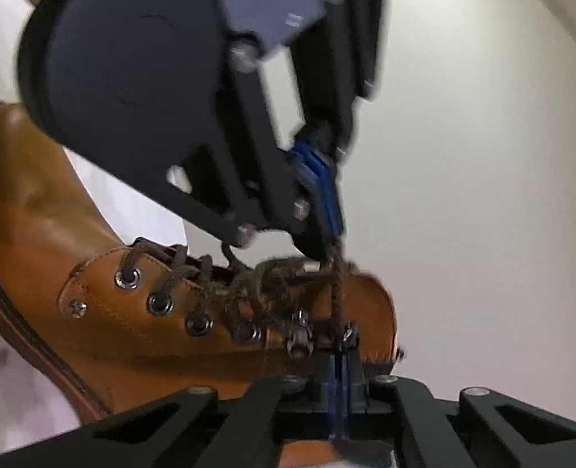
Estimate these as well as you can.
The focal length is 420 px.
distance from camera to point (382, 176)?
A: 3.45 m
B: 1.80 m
B
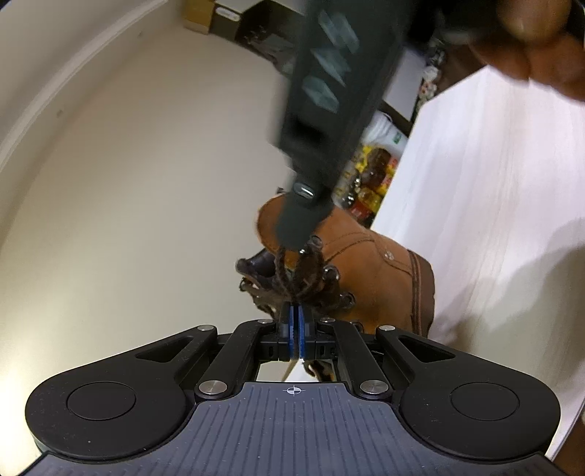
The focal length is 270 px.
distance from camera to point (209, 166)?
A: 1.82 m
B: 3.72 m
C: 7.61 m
A
